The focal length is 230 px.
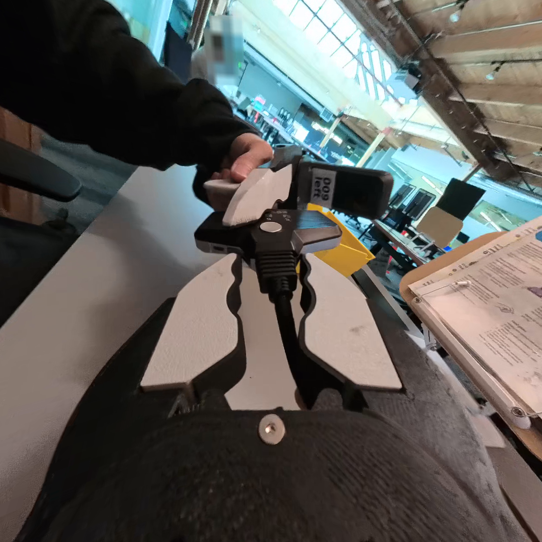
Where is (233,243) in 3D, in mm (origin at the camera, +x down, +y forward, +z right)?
(-18, 147, -25)

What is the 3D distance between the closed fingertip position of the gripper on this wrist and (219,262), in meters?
0.039

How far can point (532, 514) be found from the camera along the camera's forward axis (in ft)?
1.050

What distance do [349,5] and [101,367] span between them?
5985mm

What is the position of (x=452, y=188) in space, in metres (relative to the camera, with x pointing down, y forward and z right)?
(-0.630, 1.740, 1.390)

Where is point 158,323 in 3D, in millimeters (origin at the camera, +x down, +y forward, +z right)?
(19, 81, -40)

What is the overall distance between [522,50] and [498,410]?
496.0cm

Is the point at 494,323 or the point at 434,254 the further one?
the point at 434,254

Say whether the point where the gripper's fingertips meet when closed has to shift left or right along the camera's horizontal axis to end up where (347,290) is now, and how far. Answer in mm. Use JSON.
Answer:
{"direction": "right", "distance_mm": 33}

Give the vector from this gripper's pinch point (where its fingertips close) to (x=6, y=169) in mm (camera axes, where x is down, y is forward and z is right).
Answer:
(-133, 171, -368)

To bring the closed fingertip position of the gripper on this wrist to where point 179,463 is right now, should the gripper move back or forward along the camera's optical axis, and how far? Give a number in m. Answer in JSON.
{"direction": "back", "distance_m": 0.100}

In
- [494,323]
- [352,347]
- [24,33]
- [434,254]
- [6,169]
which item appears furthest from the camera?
[434,254]

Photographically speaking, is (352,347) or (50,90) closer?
(352,347)

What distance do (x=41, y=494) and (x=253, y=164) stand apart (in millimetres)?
193

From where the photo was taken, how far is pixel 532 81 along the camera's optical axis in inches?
143.78

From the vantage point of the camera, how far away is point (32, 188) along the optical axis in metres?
0.331

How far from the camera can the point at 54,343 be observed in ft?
0.581

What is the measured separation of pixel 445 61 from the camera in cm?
434.8

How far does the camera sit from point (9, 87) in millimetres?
231

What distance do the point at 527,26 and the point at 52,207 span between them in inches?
216.66

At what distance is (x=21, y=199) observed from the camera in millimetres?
728

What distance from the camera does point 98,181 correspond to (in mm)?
1593

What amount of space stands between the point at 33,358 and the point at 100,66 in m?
0.278

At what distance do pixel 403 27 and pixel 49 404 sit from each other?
21.283 ft

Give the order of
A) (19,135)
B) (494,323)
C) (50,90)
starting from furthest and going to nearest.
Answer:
(19,135)
(494,323)
(50,90)

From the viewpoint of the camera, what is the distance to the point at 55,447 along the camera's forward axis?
0.458 feet

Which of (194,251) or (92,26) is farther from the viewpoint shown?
(194,251)
